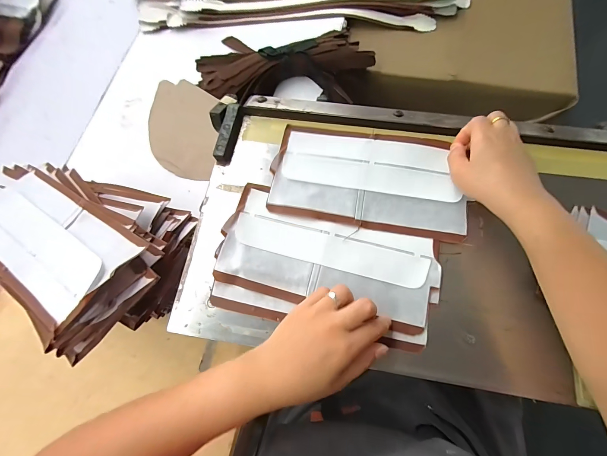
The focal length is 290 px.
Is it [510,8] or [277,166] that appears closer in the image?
[277,166]

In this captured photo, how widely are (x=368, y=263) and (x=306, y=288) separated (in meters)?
0.073

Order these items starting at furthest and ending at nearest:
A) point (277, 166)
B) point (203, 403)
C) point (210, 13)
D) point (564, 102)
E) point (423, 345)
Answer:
point (210, 13), point (564, 102), point (277, 166), point (423, 345), point (203, 403)

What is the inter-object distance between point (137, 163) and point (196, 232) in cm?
27.5

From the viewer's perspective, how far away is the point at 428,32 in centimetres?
59.7

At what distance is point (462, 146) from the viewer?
32.7 centimetres

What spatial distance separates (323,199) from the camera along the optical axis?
338mm

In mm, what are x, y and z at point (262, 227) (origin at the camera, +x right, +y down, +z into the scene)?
(-47, -1, 329)

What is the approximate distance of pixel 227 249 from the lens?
0.319 m

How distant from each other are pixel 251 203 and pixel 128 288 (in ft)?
0.514

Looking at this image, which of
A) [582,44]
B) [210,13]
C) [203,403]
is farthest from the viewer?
[582,44]

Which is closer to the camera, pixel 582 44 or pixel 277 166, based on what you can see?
pixel 277 166

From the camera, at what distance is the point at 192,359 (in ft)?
1.353

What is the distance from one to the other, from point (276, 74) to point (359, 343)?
0.491m

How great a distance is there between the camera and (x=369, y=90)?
0.593m

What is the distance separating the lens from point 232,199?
1.130ft

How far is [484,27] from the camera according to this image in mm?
590

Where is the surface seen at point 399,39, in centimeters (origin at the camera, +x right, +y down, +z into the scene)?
(19.9, -38.8, 59.1)

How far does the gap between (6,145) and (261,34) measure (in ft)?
1.816

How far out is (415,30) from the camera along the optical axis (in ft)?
1.962

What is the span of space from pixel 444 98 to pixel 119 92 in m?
0.661

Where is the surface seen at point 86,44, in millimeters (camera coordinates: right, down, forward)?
(-476, -402, 630)

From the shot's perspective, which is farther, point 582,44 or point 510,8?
point 582,44
